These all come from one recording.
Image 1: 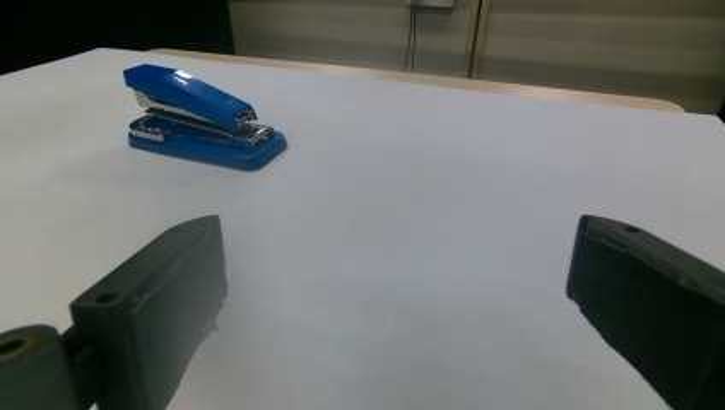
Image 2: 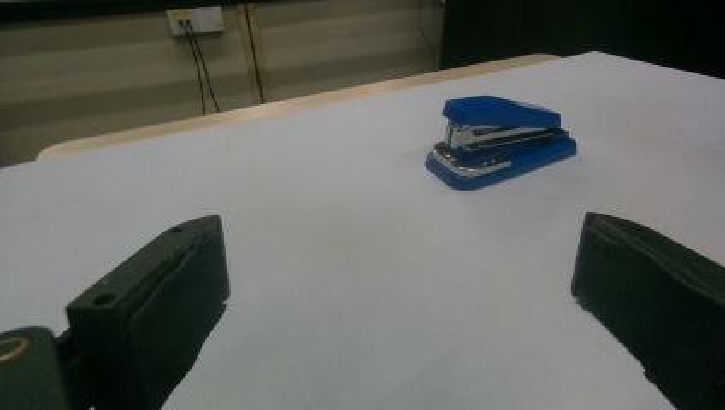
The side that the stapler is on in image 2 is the right.
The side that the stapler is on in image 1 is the left.
